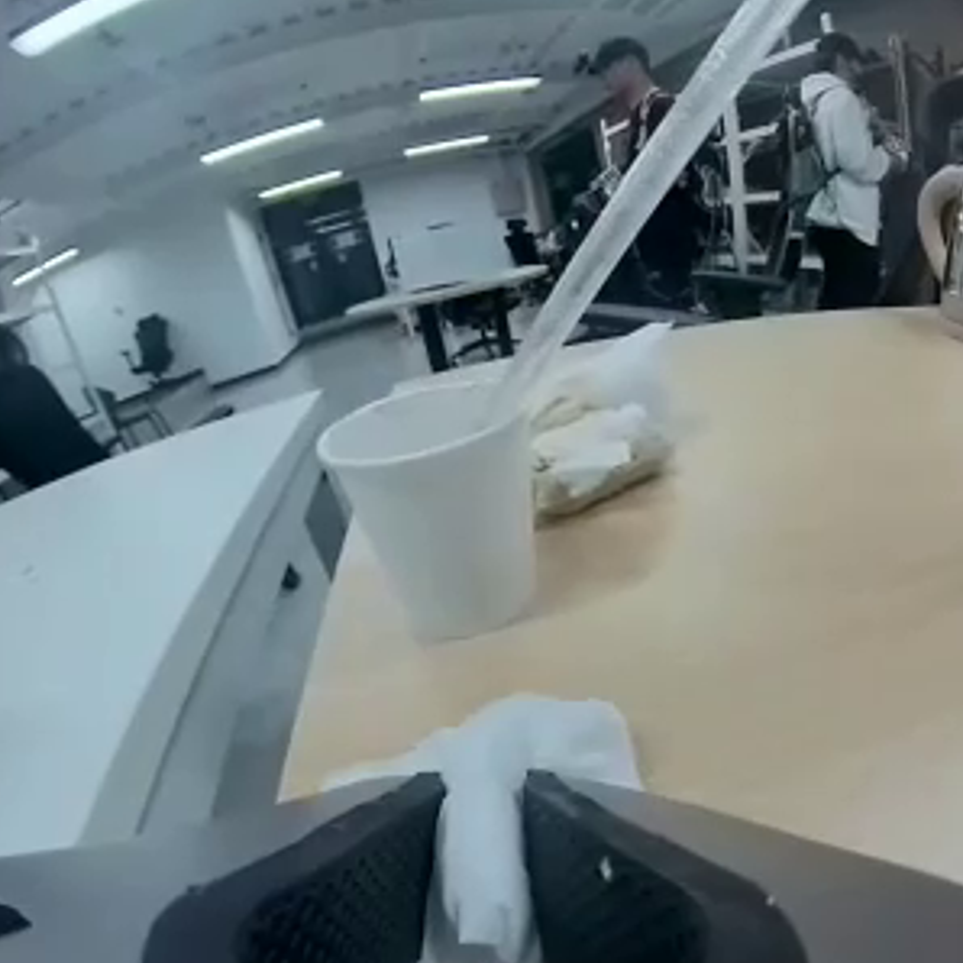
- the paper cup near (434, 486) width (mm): 55
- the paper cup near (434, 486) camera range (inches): 5.3
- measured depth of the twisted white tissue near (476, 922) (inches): 3.5
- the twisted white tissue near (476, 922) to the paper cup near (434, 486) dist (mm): 107
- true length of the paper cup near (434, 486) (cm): 9.0
